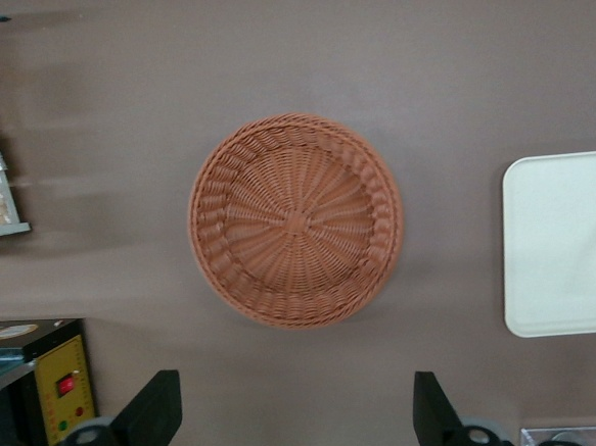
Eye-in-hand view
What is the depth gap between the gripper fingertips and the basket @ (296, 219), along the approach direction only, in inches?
Approx. 16.8 inches.
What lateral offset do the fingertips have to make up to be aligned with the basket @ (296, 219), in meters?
Roughly 0.034 meters left for the basket @ (296, 219).
